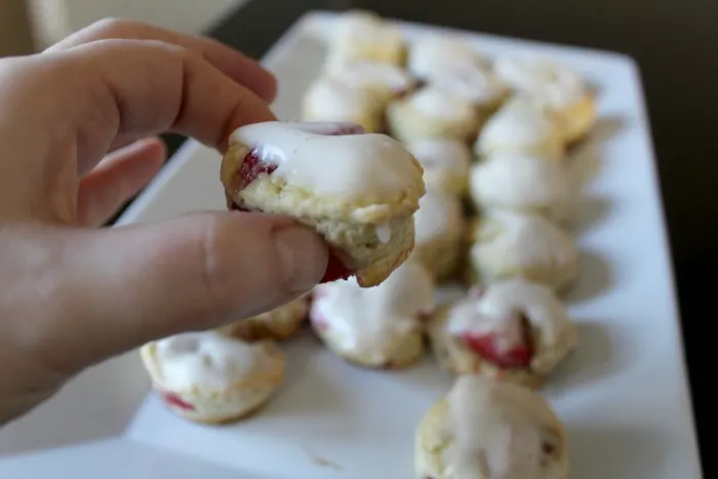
Question: is the baked pastry at pixel (331, 189) over 2.2 centimeters wide
Answer: yes

Question: Camera distance of the baked pastry at pixel (331, 189)? In cm, please.
Answer: 27.0 centimeters

